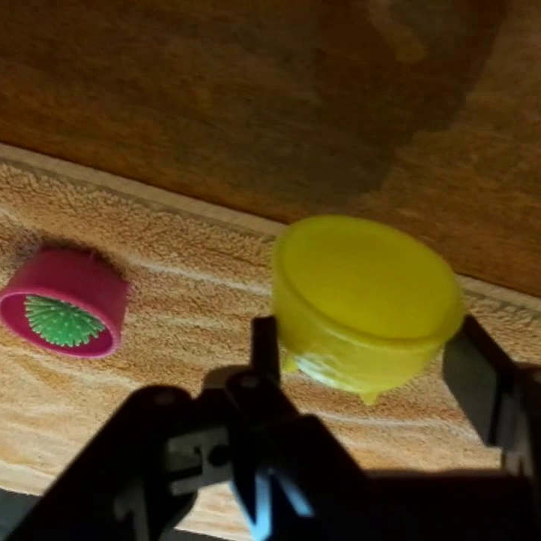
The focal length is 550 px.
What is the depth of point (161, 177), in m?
0.223
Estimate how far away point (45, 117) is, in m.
0.207
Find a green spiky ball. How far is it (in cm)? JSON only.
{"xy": [62, 322], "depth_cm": 26.6}
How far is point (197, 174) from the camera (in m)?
0.218
